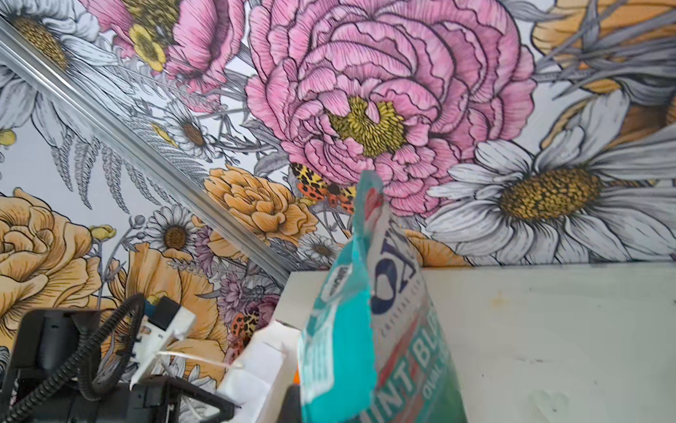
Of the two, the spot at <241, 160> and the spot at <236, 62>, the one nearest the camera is the spot at <236, 62>.
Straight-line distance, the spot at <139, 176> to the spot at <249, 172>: 253 mm.
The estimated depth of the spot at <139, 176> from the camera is 635 mm.
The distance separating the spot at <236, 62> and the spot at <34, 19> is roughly 364 mm.
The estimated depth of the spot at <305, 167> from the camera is 524 mm.
